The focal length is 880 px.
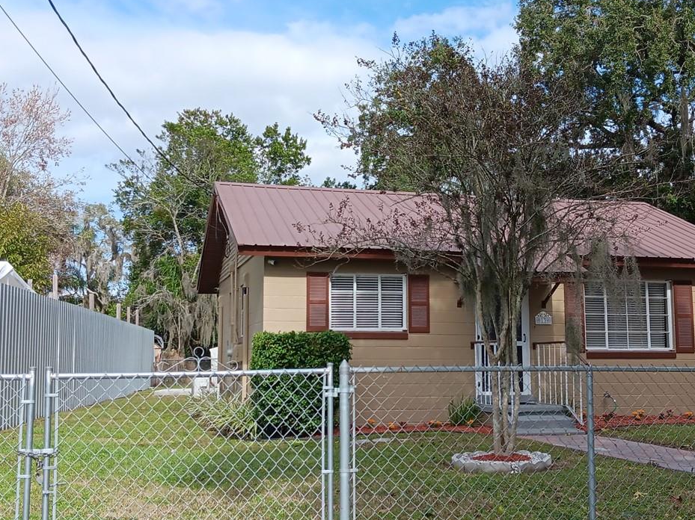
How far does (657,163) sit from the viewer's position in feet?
46.0

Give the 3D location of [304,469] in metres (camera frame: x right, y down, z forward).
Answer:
(-0.44, 2.16, 9.09)

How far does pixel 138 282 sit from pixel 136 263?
132 cm

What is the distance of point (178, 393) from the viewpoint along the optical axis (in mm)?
22668

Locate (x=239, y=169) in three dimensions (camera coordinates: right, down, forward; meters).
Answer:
(-4.96, -4.18, 40.63)

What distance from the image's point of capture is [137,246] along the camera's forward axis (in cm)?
4174

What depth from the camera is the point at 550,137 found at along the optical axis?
9.48 m

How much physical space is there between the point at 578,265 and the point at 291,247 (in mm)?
5538

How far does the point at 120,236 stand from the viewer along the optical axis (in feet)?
137

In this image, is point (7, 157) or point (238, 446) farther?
point (7, 157)

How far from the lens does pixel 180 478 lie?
28.3 feet

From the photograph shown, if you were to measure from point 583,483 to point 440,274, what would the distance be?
6.95 meters

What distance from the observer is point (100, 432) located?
1271 centimetres

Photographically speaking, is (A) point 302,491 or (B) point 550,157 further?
(B) point 550,157

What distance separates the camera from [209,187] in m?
39.3

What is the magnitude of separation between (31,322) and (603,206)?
954 cm

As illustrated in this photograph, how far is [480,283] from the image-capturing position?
32.3 feet

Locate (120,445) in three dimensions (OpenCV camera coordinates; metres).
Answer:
(-2.81, 2.31, 11.07)

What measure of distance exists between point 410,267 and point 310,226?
353cm

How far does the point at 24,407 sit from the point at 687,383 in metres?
13.9

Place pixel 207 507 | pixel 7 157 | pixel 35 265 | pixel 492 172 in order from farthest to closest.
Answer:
pixel 7 157 → pixel 35 265 → pixel 492 172 → pixel 207 507

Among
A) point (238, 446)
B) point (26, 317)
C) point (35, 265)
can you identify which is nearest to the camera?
point (238, 446)

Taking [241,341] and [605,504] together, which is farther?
[241,341]
